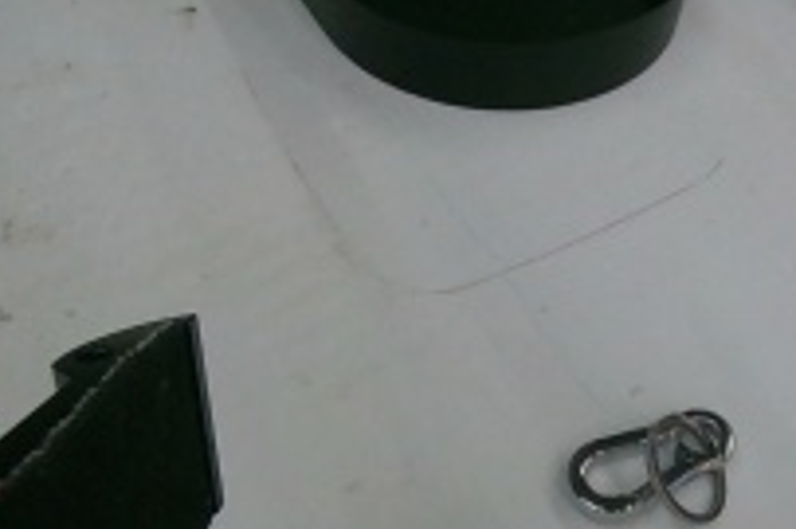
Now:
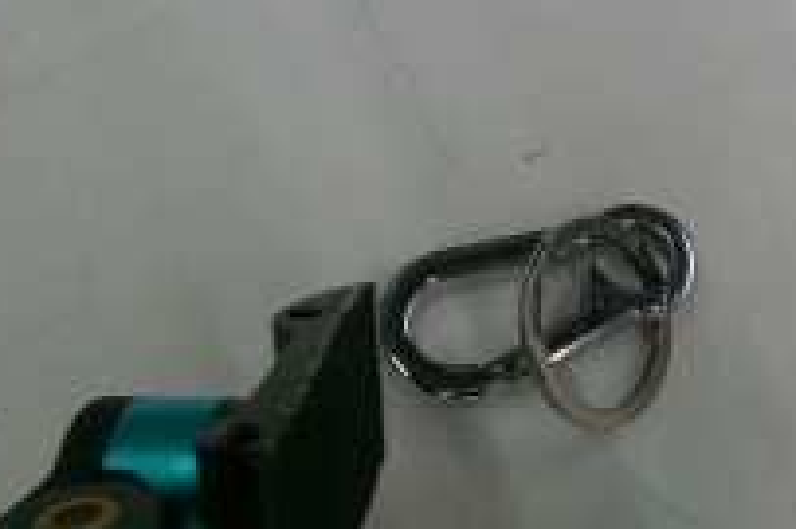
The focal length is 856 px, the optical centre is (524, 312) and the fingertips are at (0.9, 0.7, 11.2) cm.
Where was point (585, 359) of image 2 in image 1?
[684, 489]
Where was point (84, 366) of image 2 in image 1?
[413, 511]
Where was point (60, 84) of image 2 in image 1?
[386, 370]
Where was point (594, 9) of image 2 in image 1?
[658, 313]
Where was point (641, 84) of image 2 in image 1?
[689, 349]
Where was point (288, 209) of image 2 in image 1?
[510, 424]
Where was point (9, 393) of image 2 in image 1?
[375, 527]
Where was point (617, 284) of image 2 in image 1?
[693, 450]
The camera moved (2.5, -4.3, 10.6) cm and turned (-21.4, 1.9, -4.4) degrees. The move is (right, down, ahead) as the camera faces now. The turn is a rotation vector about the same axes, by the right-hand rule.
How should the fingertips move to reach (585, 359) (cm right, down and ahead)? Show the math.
In image 1: (684, 489)
Lens distortion: small
Without the rotation = (684, 489) rotated by (21.4, -1.9, 4.4) degrees = (652, 176)
Parallax in y = 176 − 359 = -183 px
Pixels from centre = 176 − 312 = -136 px
Depth = (focal length × move down − pixels from centre × move ahead) ÷ parallax = (856 × (-4.3) − (-136) × 10.6) ÷ (-183) = (-3680.8 − (-1441.6)) ÷ (-183) = -2239.2 ÷ (-183) = 12.2 cm
Right of the camera = (x − centre x) × depth ÷ focal length = (585 − 524) × 12.2 ÷ 856 = 0.9 cm
Down from the camera = (y − centre y) × depth ÷ focal length = (359 − 312) × 12.2 ÷ 856 = 0.7 cm
From the fingertips = (right, down, depth) − fingertips = (0.9, 0.7, 12.2) − (0.9, 0.7, 11.2) = (0.0, 0.0, 1.0) cm
Between the fingers? maybe
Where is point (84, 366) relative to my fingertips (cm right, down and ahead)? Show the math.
In image 1: (413, 511)
Lens distortion: small
Without the rotation = (413, 511) rotated by (21.4, -1.9, 4.4) degrees = (383, 177)
Parallax in x = 383 − 84 = 299 px
Pixels from centre = 383 − 524 = -141 px
Depth = (focal length × move right − pixels from centre × move ahead) ÷ parallax = (856 × 2.5 − (-141) × 10.6) ÷ 299 = (2140 − (-1494.6)) ÷ 299 = 3634.6 ÷ 299 = 12.2 cm
Right of the camera = (x − centre x) × depth ÷ focal length = (84 − 524) × 12.2 ÷ 856 = -6.3 cm
Down from the camera = (y − centre y) × depth ÷ focal length = (366 − 312) × 12.2 ÷ 856 = 0.8 cm
From the fingertips = (right, down, depth) − fingertips = (-6.3, 0.8, 12.2) − (0.9, 0.7, 11.2) = (-7.2, 0.1, 1.0) cm
Between the fingers? no
